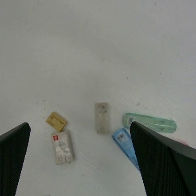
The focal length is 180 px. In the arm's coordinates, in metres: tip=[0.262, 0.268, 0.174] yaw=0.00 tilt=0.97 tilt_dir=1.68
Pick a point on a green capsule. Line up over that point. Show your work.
Green capsule: pixel (150, 123)
Going straight down, the gripper lands at: (95, 118)
Offset right in the picture ≈ 0.090 m
Offset up in the picture ≈ -0.007 m
Picture right, in the arm's axes = (cos(yaw), sin(yaw)) = (cos(0.00), sin(0.00)) = (1.000, 0.000)
Picture up, in the arm's axes = (-sin(yaw), cos(yaw)) = (0.000, 1.000)
Move = offset right × picture right + offset up × picture up = 0.090 × (1.000, 0.000) + (-0.007) × (0.000, 1.000) = (0.090, -0.007) m
Goal = tip + move = (0.262, 0.268) + (0.090, -0.007) = (0.352, 0.261) m
Length of the move = √(0.090² + (-0.007)²) = 0.090 m
Lined up before moving (within 0.02 m)? 0.090 ≥ 0.02, so no
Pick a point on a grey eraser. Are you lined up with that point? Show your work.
Grey eraser: pixel (102, 118)
Going straight down, the gripper lands at: (95, 118)
Offset right in the picture ≈ 0.011 m
Offset up in the picture ≈ 0.001 m
Picture right, in the arm's axes = (cos(yaw), sin(yaw)) = (cos(0.00), sin(0.00)) = (1.000, 0.000)
Picture up, in the arm's axes = (-sin(yaw), cos(yaw)) = (0.000, 1.000)
Move = offset right × picture right + offset up × picture up = 0.011 × (1.000, 0.000) + 0.001 × (0.000, 1.000) = (0.011, 0.001) m
Goal = tip + move = (0.262, 0.268) + (0.011, 0.001) = (0.273, 0.269) m
Length of the move = √(0.011² + 0.001²) = 0.011 m
Lined up (within 0.02 m)? 0.011 < 0.02, so yes
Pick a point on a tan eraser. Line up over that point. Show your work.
Tan eraser: pixel (56, 121)
Going straight down, the gripper lands at: (95, 118)
Offset right in the picture ≈ -0.069 m
Offset up in the picture ≈ -0.005 m
Picture right, in the arm's axes = (cos(yaw), sin(yaw)) = (cos(0.00), sin(0.00)) = (1.000, 0.000)
Picture up, in the arm's axes = (-sin(yaw), cos(yaw)) = (0.000, 1.000)
Move = offset right × picture right + offset up × picture up = -0.069 × (1.000, 0.000) + (-0.005) × (0.000, 1.000) = (-0.069, -0.005) m
Goal = tip + move = (0.262, 0.268) + (-0.069, -0.005) = (0.193, 0.263) m
Length of the move = √((-0.069)² + (-0.005)²) = 0.069 m
Lined up before moving (within 0.02 m)? 0.069 ≥ 0.02, so no
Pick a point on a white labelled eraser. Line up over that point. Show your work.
White labelled eraser: pixel (62, 147)
Going straight down, the gripper lands at: (95, 118)
Offset right in the picture ≈ -0.057 m
Offset up in the picture ≈ -0.050 m
Picture right, in the arm's axes = (cos(yaw), sin(yaw)) = (cos(0.00), sin(0.00)) = (1.000, 0.000)
Picture up, in the arm's axes = (-sin(yaw), cos(yaw)) = (0.000, 1.000)
Move = offset right × picture right + offset up × picture up = -0.057 × (1.000, 0.000) + (-0.050) × (0.000, 1.000) = (-0.057, -0.050) m
Goal = tip + move = (0.262, 0.268) + (-0.057, -0.050) = (0.205, 0.218) m
Length of the move = √((-0.057)² + (-0.050)²) = 0.076 m
Lined up before moving (within 0.02 m)? 0.076 ≥ 0.02, so no
